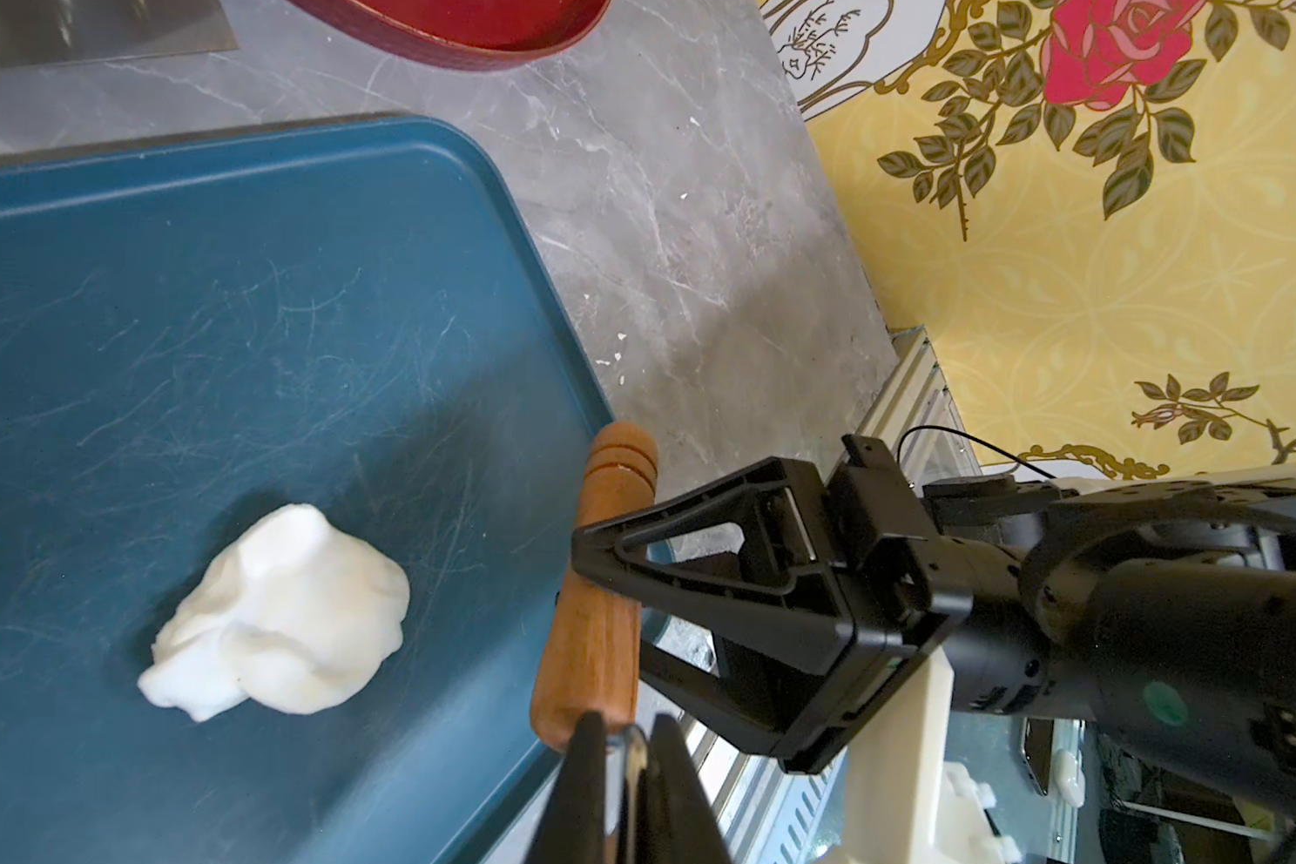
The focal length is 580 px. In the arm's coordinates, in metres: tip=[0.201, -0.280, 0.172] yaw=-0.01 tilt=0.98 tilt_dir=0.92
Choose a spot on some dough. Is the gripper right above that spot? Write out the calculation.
Dough: at (280, 610)
Where the gripper would land: (339, 659)
Offset right in the picture ≈ -0.019 m
Offset up in the picture ≈ 0.015 m
Picture right, in the arm's axes = (cos(yaw), sin(yaw)) = (cos(-0.01), sin(-0.01)) = (1.000, -0.010)
Picture up, in the arm's axes = (-sin(yaw), cos(yaw)) = (0.010, 1.000)
Move = offset right · picture right + offset up · picture up = -0.019 · (1.000, -0.010) + 0.015 · (0.010, 1.000) = (-0.019, 0.015) m
Goal = tip + move = (0.201, -0.280) + (-0.019, 0.015) = (0.182, -0.265) m
Distance to move = √((-0.019)² + 0.015²) = 0.024 m
Lined up (within 0.02 m)? 0.024 ≥ 0.02, so no
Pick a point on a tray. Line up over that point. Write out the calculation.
Tray: at (50, 316)
Where the gripper would land: (339, 659)
Offset right in the picture ≈ -0.091 m
Offset up in the picture ≈ 0.099 m
Picture right, in the arm's axes = (cos(yaw), sin(yaw)) = (cos(-0.01), sin(-0.01)) = (1.000, -0.010)
Picture up, in the arm's axes = (-sin(yaw), cos(yaw)) = (0.010, 1.000)
Move = offset right · picture right + offset up · picture up = -0.091 · (1.000, -0.010) + 0.099 · (0.010, 1.000) = (-0.090, 0.100) m
Goal = tip + move = (0.201, -0.280) + (-0.090, 0.100) = (0.111, -0.180) m
Distance to move = √((-0.090)² + 0.100²) = 0.135 m
Already lined up (within 0.02 m)? 0.135 ≥ 0.02, so no
